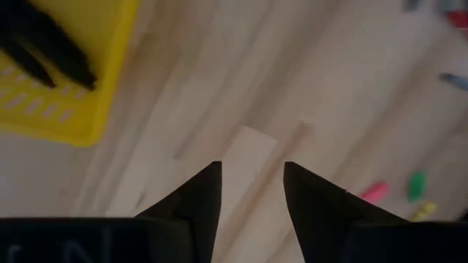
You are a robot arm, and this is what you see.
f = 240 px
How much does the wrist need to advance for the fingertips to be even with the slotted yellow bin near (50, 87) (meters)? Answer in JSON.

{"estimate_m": 0.033}

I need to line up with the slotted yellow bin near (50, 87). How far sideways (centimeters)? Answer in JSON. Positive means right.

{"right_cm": -11.2}

